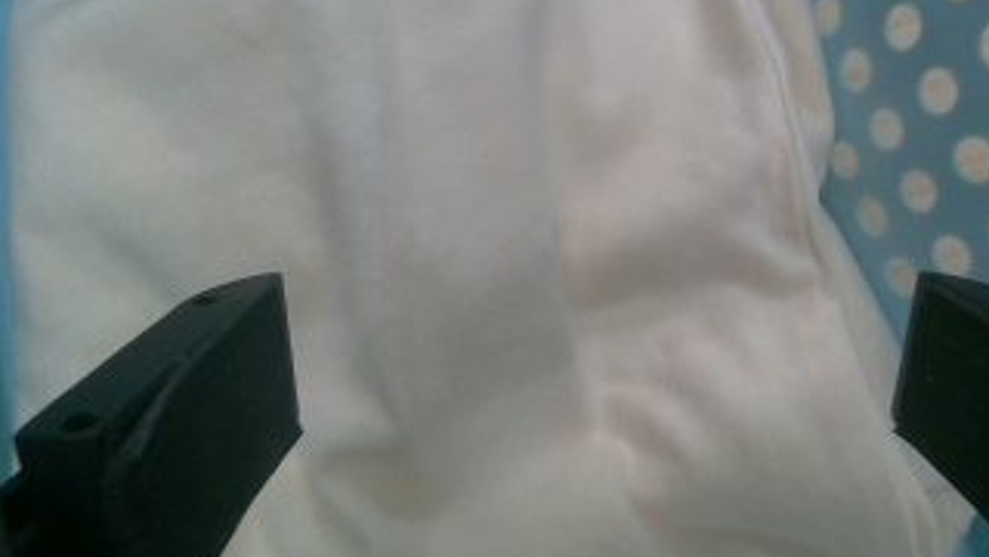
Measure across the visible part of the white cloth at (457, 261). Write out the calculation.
Real size ≈ 15.9 cm
Endpoints: (17, 270), (817, 255)
Size in the image = √((817 - 17)² + (270 - 255)²) = 800 px
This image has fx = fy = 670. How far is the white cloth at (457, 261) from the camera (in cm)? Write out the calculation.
Depth = focal length · real size / size in the image = 670 · 15.9 / 800 = 13.3 cm
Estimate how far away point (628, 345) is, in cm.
14.3
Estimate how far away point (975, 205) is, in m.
0.13
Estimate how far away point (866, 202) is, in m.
0.15
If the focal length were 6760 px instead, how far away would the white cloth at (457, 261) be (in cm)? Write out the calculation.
Depth = focal length · real size / size in the image = 6760 · 15.9 / 800 = 134.4 cm
